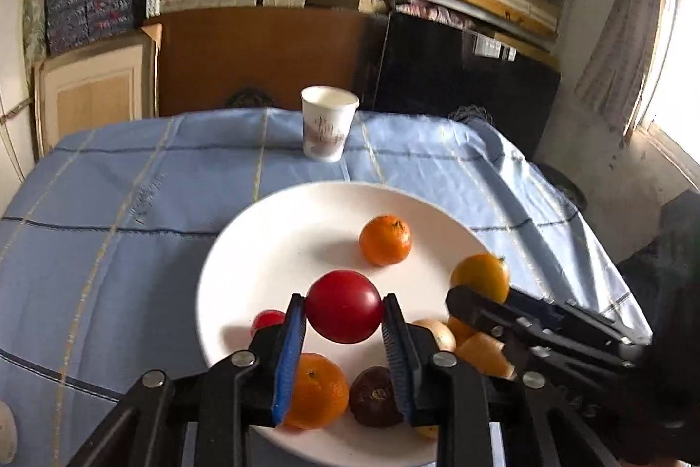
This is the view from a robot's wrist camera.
With the gripper opened to 0.02 m, will the red tomato fit between the fingers? Nope
What's the minimum gripper opening that fits around the white paper cup? 0.060 m
Does the dark purple fruit or the white plate sit farther from the camera? The white plate
How far does the red tomato lie from the point of view of this shot? 0.110 m
Range to the white paper cup? 0.346 m
